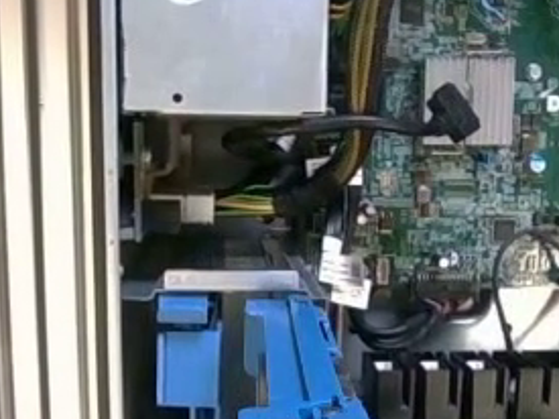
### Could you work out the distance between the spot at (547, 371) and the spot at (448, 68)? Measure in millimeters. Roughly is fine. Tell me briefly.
149 millimetres

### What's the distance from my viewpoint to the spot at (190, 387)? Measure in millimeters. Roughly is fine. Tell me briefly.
Roughly 266 millimetres from the viewpoint.

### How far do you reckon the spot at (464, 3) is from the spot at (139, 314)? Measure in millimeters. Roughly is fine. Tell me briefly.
Roughly 230 millimetres.

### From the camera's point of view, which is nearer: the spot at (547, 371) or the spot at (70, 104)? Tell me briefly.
I'd say the spot at (547, 371).

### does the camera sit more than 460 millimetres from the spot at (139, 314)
No.

